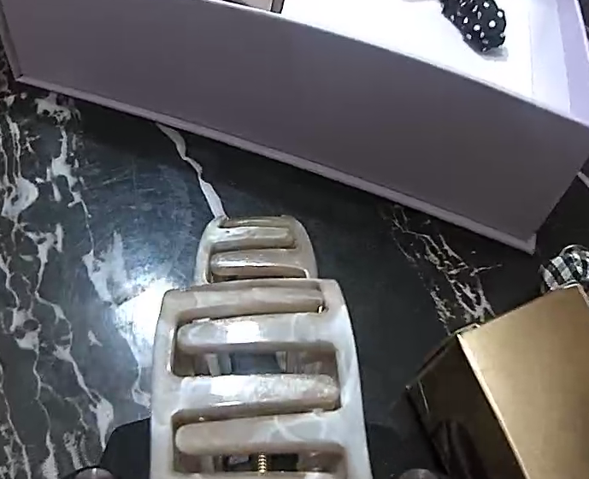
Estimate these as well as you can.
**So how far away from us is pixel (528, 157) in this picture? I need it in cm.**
Roughly 14.8cm from the viewpoint.

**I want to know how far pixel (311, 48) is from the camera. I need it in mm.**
Depth: 146mm.

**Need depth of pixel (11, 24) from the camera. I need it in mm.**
174mm.

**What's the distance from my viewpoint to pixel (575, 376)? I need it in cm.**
I'd estimate 10.9cm.

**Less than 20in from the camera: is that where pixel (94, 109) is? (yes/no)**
Yes

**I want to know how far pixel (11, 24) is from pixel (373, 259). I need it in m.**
~0.165m

